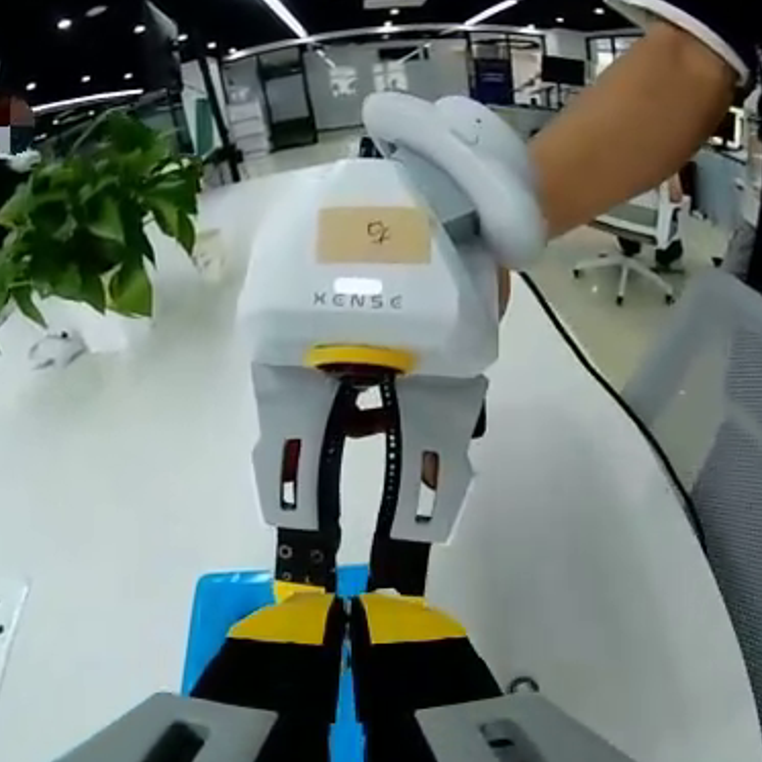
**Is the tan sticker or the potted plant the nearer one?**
The tan sticker.

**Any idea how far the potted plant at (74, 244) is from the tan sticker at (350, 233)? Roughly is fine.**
Approximately 48 centimeters.

